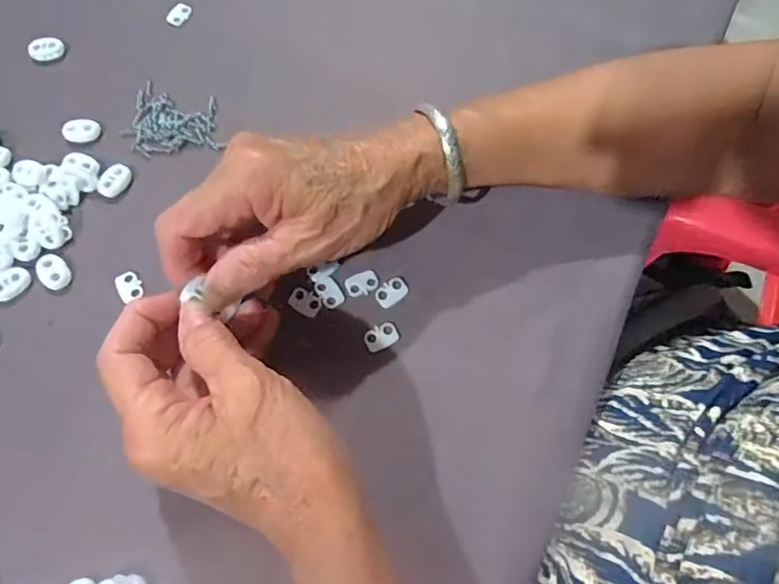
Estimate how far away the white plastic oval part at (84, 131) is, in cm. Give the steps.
Edges: (61, 131), (102, 131)
Physical size: about 2.6 cm
Apparent size = 102 - 61 = 41 px
Focal length: about 540 px
Distance = focal length * physical size / apparent size = 540 * 2.6 / 41 = 34.2 cm
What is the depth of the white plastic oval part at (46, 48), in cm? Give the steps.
Edges: (27, 51), (65, 48)
Physical size: about 2.6 cm
Apparent size = sqrt((65 - 27)^2 + (51 - 48)^2) = 38 px
Distance = focal length * physical size / apparent size = 540 * 2.6 / 38 = 36.9 cm
